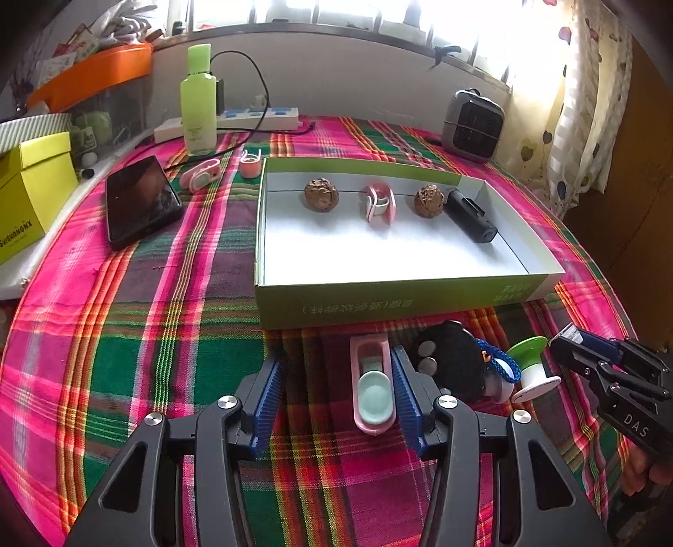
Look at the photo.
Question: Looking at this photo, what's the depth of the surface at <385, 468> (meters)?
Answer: 0.096

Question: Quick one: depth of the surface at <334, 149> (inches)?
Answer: 11.8

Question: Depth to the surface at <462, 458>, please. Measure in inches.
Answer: 2.0

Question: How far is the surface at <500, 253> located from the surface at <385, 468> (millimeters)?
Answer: 213

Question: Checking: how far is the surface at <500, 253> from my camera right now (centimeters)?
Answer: 21.2

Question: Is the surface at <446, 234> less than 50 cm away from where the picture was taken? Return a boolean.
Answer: true

